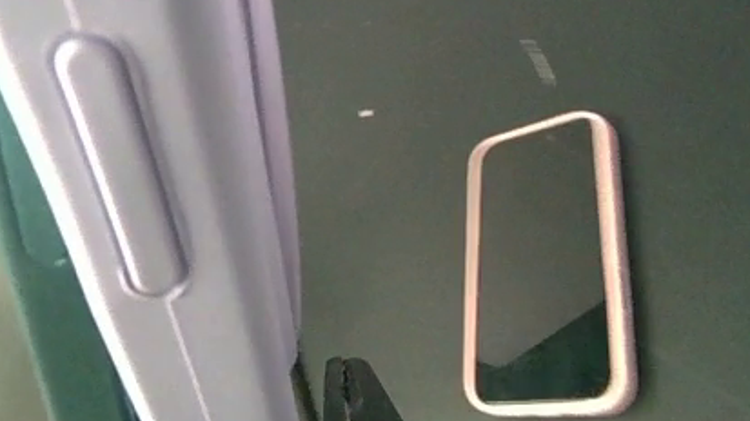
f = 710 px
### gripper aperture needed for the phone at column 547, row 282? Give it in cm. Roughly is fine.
8

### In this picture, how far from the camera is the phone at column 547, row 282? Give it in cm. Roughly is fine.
34

